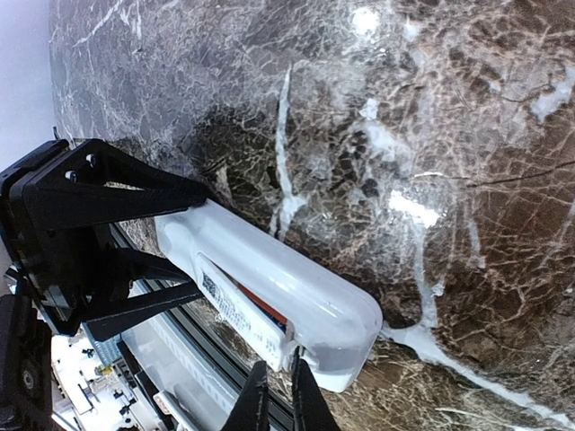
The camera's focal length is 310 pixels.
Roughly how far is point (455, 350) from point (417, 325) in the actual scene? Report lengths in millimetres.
16 mm.
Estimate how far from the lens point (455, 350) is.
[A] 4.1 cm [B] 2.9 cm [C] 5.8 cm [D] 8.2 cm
[D]
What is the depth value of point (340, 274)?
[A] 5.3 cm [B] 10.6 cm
[B]
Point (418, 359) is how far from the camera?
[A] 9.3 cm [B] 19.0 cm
[A]
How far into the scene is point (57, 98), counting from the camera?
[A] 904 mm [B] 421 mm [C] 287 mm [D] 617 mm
[B]
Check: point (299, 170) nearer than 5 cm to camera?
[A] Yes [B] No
[B]
